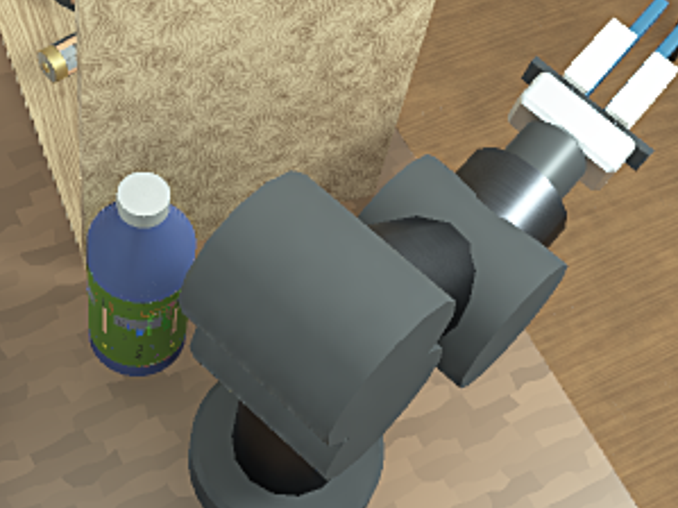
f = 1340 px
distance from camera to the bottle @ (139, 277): 0.79m.
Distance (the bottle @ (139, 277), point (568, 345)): 1.22m.
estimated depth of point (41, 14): 1.03m.
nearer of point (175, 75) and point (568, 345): Point (175, 75).
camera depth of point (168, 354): 0.88m.
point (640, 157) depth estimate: 0.84m.
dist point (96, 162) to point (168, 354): 0.14m.
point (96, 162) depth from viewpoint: 0.82m.
